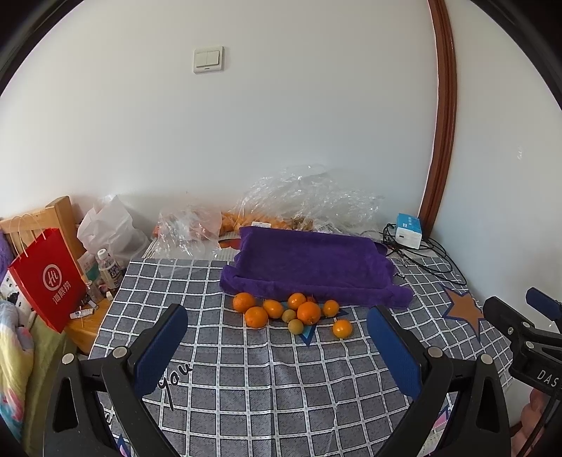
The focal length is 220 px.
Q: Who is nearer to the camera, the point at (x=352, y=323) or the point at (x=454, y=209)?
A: The point at (x=352, y=323)
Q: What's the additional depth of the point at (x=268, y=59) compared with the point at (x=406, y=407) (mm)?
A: Approx. 227mm
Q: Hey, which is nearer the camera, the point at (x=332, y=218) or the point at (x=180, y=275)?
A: The point at (x=180, y=275)
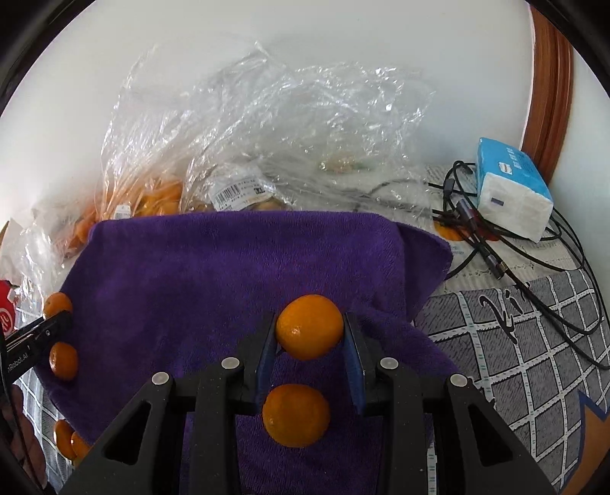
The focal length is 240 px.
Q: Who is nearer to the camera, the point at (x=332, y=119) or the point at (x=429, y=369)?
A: The point at (x=429, y=369)
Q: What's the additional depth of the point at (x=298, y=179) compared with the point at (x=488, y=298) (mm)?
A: Approx. 64mm
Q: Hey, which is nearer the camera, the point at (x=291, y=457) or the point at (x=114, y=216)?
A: The point at (x=291, y=457)
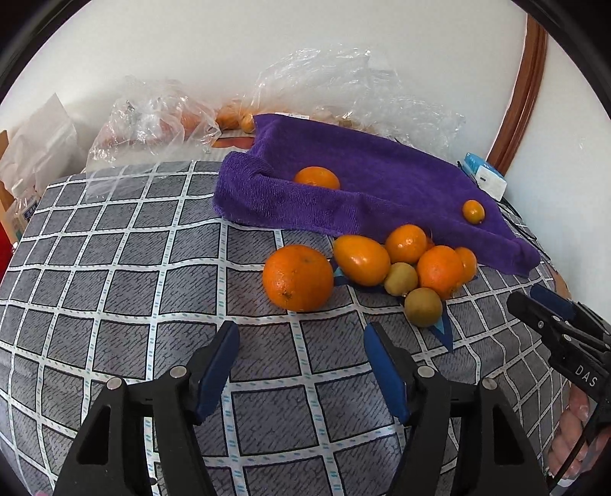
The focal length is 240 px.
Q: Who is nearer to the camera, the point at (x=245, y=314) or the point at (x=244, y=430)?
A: The point at (x=244, y=430)
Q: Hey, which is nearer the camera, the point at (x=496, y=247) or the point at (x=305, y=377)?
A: The point at (x=305, y=377)
